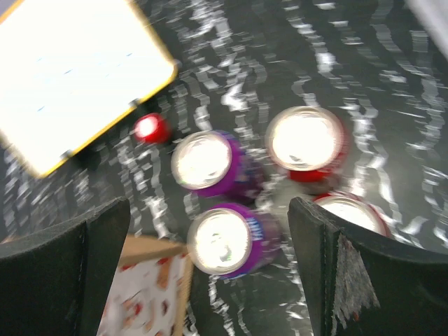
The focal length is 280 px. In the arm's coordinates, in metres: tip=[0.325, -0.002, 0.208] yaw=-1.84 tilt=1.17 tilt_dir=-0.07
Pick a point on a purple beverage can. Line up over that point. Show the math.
Purple beverage can: pixel (232, 241)
Spot straight below the gripper: (260, 215)
Gap right in the picture ≈ -0.018 m
Gap up in the picture ≈ -0.022 m
Picture right, in the arm's axes = (cos(yaw), sin(yaw)) = (cos(-1.84), sin(-1.84)) = (-0.266, -0.964)
Picture up, in the arm's axes = (-sin(yaw), cos(yaw)) = (0.964, -0.266)
Move = gap right · picture right + gap up · picture up = -0.018 · (-0.266, -0.964) + (-0.022) · (0.964, -0.266) = (-0.016, 0.023) m
Goal = tip + move = (0.325, -0.002) + (-0.016, 0.023) = (0.309, 0.021) m
Length of the move = √((-0.016)² + 0.023²) = 0.028 m
Already lined up (within 0.02 m)? 0.028 ≥ 0.02, so no
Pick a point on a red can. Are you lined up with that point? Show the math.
Red can: pixel (306, 138)
Spot straight below the gripper: (260, 215)
Gap right in the picture ≈ 0.047 m
Gap up in the picture ≈ 0.056 m
Picture right, in the arm's axes = (cos(yaw), sin(yaw)) = (cos(-1.84), sin(-1.84)) = (-0.266, -0.964)
Picture up, in the arm's axes = (-sin(yaw), cos(yaw)) = (0.964, -0.266)
Move = gap right · picture right + gap up · picture up = 0.047 · (-0.266, -0.964) + 0.056 · (0.964, -0.266) = (0.041, -0.060) m
Goal = tip + move = (0.325, -0.002) + (0.041, -0.060) = (0.366, -0.062) m
Length of the move = √(0.041² + (-0.060)²) = 0.073 m
Lined up (within 0.02 m)? 0.073 ≥ 0.02, so no
